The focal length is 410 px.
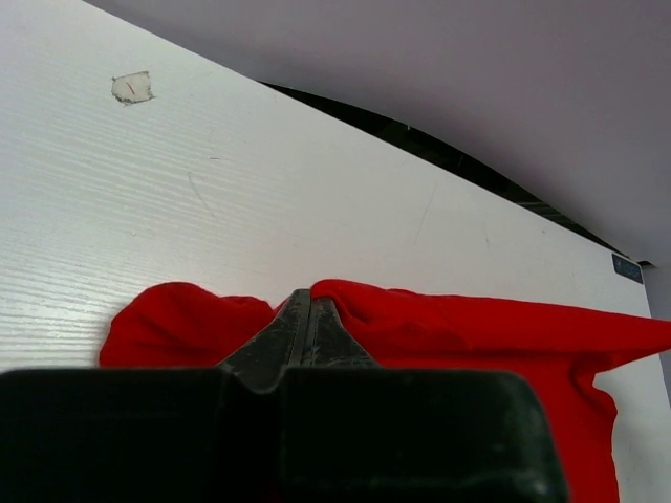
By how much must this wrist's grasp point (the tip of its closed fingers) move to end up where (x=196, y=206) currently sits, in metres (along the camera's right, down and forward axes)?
(-0.086, -0.051, 0.136)

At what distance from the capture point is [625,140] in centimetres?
44.5

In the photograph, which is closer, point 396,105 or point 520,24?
point 520,24

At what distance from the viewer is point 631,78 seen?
0.362m

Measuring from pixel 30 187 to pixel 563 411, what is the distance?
0.510 m

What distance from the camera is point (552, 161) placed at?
500 mm

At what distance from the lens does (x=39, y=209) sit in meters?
0.233

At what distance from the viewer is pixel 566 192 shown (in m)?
0.564

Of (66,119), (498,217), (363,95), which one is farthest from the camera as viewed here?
(498,217)

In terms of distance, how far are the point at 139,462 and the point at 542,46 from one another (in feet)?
1.345

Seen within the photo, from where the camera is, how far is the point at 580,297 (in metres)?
0.566

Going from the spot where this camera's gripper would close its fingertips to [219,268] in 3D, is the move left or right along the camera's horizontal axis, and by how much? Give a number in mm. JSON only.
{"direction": "left", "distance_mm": 69}

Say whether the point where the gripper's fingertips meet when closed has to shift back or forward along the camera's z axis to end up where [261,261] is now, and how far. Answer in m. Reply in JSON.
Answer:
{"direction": "forward", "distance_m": 0.154}

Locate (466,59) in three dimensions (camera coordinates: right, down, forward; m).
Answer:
(0.122, -0.173, 0.360)

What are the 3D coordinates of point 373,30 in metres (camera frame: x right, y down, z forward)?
(0.038, -0.183, 0.333)

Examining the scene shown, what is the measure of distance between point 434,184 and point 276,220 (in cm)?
20.3

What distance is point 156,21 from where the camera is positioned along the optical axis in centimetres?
30.6

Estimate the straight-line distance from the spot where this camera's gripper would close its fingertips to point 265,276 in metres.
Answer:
0.159

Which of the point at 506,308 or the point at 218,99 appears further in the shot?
the point at 506,308

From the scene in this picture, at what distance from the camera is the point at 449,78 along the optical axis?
384 mm

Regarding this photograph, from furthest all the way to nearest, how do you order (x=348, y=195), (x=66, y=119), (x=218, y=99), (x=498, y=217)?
1. (x=498, y=217)
2. (x=348, y=195)
3. (x=218, y=99)
4. (x=66, y=119)

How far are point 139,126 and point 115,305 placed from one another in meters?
0.122

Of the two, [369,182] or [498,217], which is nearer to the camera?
[369,182]

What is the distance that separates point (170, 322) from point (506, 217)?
16.62 inches

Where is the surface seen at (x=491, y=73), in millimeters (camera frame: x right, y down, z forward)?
(150, -167, 375)

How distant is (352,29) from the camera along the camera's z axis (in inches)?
13.08

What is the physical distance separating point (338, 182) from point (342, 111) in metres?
0.102
